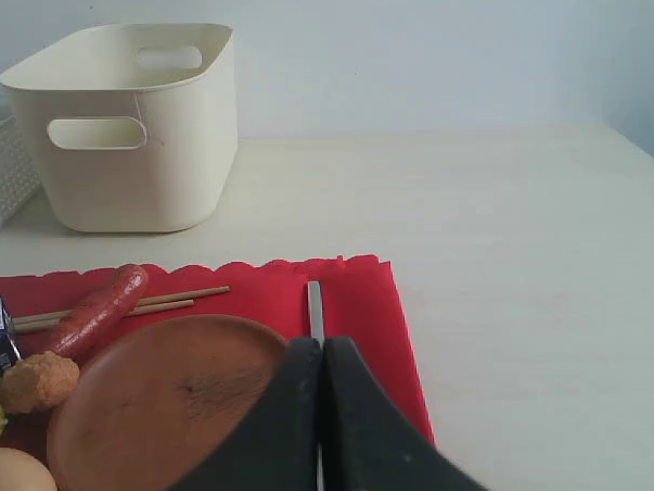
I'd like to know which is nearer the camera: the spot at x=551, y=151 or the spot at x=283, y=247.
Answer: The spot at x=283, y=247
I'd like to know which is nearer the camera: the spot at x=554, y=141 or the spot at x=338, y=311.
Answer: The spot at x=338, y=311
I'd like to know which is nearer the camera: the spot at x=230, y=252 or the spot at x=347, y=403.
Answer: The spot at x=347, y=403
If I'm looking through this camera, how far away is the spot at x=502, y=216?
Answer: 0.522 metres
How far apart, point to point, are the spot at x=347, y=403 and the spot at x=283, y=247?
Answer: 0.395 metres
